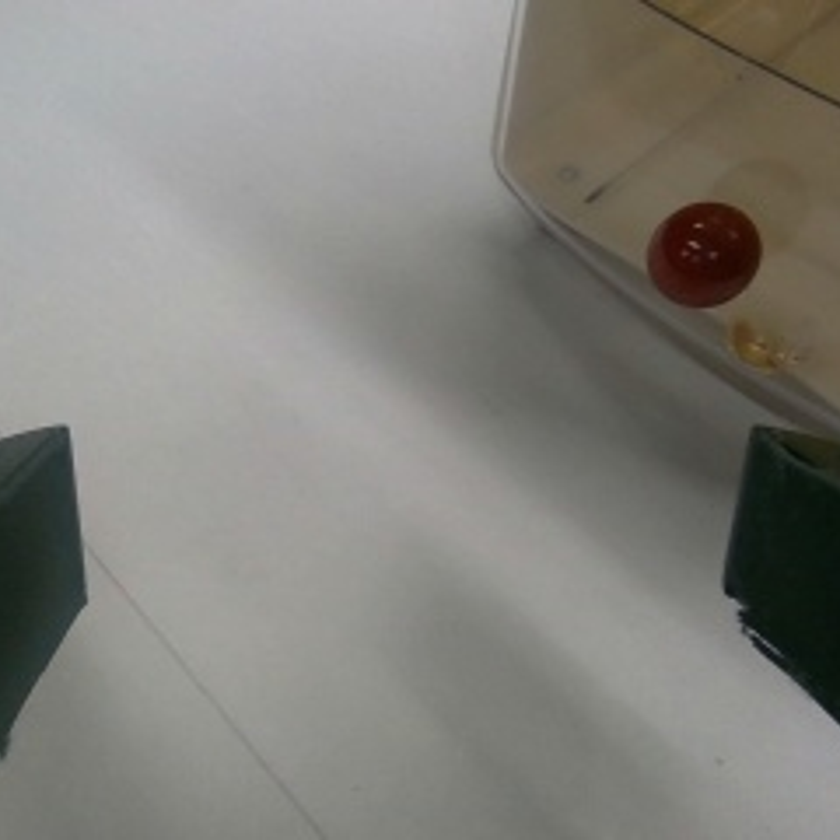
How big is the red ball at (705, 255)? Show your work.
True span: about 1.6 cm
Opposite edges: (705, 204), (705, 306)
Apparent span = 306 - 204 = 102 px
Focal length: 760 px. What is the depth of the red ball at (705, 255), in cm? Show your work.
Distance = focal length * true span / apparent span = 760 * 1.6 / 102 = 11.9 cm
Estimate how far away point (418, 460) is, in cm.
17.0
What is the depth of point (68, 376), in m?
0.188
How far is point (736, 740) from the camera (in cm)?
13.7
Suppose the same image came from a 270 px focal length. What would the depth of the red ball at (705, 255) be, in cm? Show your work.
Distance = focal length * true span / apparent span = 270 * 1.6 / 102 = 4.2 cm
